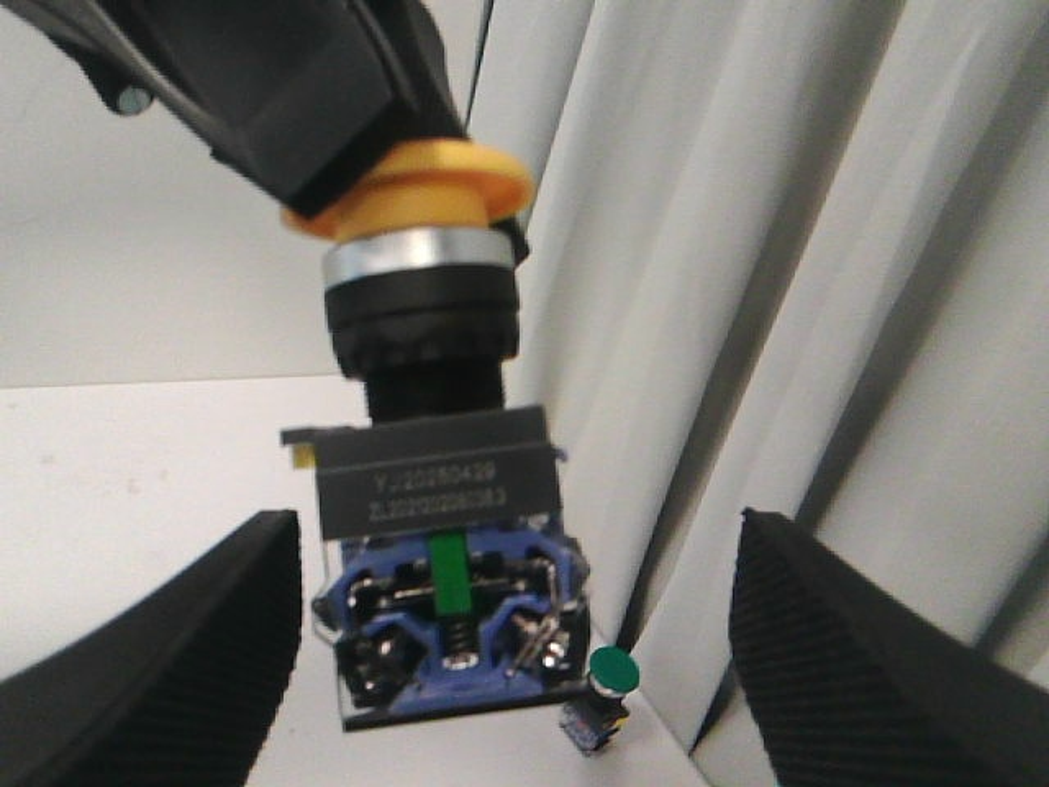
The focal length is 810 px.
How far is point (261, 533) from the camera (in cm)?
10.2
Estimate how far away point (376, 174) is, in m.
0.104
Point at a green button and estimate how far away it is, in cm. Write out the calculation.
Position in the image: (613, 668)
Edges: (614, 646), (614, 691)
Size in the image = 691 − 646 = 45 px
Physical size ≈ 3.2 cm
Depth = focal length × physical size ÷ size in the image = 810 × 3.2 ÷ 45 = 57.6 cm
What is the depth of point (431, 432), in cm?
10.3
